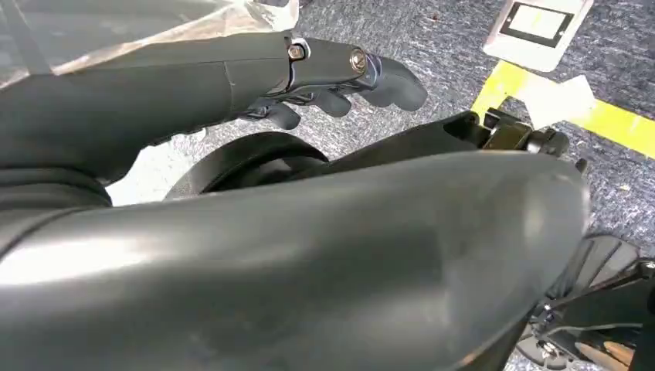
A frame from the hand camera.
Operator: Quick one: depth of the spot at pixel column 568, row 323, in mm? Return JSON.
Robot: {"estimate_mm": 287}
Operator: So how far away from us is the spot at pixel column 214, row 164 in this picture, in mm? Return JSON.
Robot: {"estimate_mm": 141}
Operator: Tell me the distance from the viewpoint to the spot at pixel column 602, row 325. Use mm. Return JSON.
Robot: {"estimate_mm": 230}
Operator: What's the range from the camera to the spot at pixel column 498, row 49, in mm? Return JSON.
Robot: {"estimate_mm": 459}
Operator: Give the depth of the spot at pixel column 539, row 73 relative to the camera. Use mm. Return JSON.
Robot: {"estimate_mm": 432}
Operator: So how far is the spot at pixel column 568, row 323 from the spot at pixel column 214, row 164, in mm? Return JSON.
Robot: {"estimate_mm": 323}
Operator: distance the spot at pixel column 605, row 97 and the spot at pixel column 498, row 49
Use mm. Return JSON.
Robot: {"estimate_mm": 144}
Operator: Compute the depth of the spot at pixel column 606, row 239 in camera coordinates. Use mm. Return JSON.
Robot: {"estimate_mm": 385}
